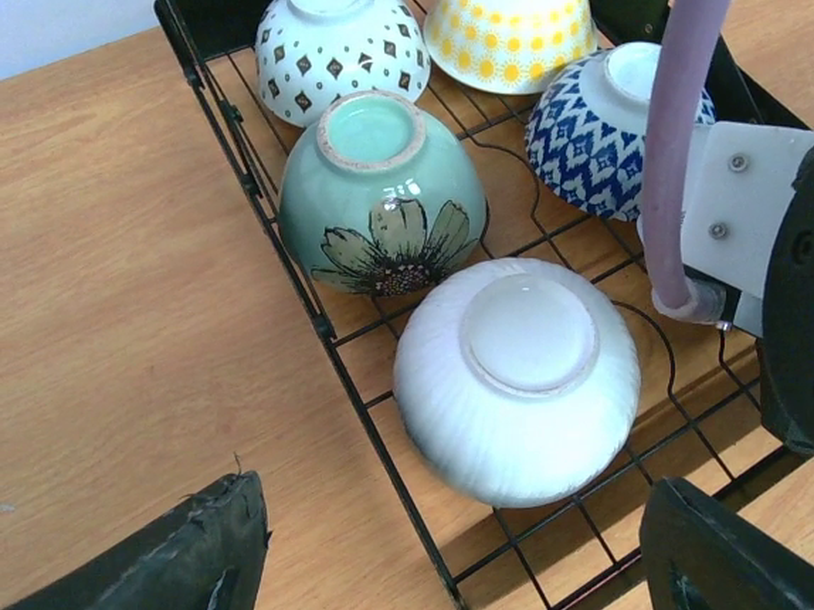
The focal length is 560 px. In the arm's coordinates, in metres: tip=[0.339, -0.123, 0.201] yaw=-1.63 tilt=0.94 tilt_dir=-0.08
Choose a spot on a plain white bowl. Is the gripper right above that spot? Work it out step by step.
Plain white bowl: pixel (518, 370)
Where the gripper would land: (443, 565)
Offset right in the image: about 0.027 m
Offset up in the image: about 0.066 m
Image right, in the arm's axes = (cos(yaw), sin(yaw)) = (cos(-1.63), sin(-1.63)) = (-0.059, -0.998)
Image up, in the arm's axes = (-sin(yaw), cos(yaw)) = (0.998, -0.059)
Move = offset right * image right + offset up * image up = 0.027 * (-0.059, -0.998) + 0.066 * (0.998, -0.059) = (0.064, -0.031) m
Goal = tip + move = (0.339, -0.123) + (0.064, -0.031) = (0.403, -0.154) m
Distance to move = sqrt(0.064^2 + (-0.031)^2) = 0.071 m
Lined up (within 0.02 m)? 0.071 >= 0.02, so no
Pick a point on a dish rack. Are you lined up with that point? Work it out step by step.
Dish rack: pixel (698, 431)
Where the gripper would land: (443, 565)
Offset right in the image: about 0.132 m
Offset up in the image: about 0.067 m
Image right, in the arm's axes = (cos(yaw), sin(yaw)) = (cos(-1.63), sin(-1.63)) = (-0.059, -0.998)
Image up, in the arm's axes = (-sin(yaw), cos(yaw)) = (0.998, -0.059)
Move = offset right * image right + offset up * image up = 0.132 * (-0.059, -0.998) + 0.067 * (0.998, -0.059) = (0.059, -0.136) m
Goal = tip + move = (0.339, -0.123) + (0.059, -0.136) = (0.398, -0.259) m
Distance to move = sqrt(0.059^2 + (-0.136)^2) = 0.148 m
Lined up (within 0.02 m)? 0.148 >= 0.02, so no
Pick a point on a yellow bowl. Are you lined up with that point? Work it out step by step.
Yellow bowl: pixel (502, 31)
Where the gripper would land: (443, 565)
Offset right in the image: about 0.030 m
Offset up in the image: about 0.298 m
Image right, in the arm's axes = (cos(yaw), sin(yaw)) = (cos(-1.63), sin(-1.63)) = (-0.059, -0.998)
Image up, in the arm's axes = (-sin(yaw), cos(yaw)) = (0.998, -0.059)
Move = offset right * image right + offset up * image up = 0.030 * (-0.059, -0.998) + 0.298 * (0.998, -0.059) = (0.296, -0.048) m
Goal = tip + move = (0.339, -0.123) + (0.296, -0.048) = (0.635, -0.171) m
Distance to move = sqrt(0.296^2 + (-0.048)^2) = 0.300 m
Lined up (within 0.02 m)? 0.300 >= 0.02, so no
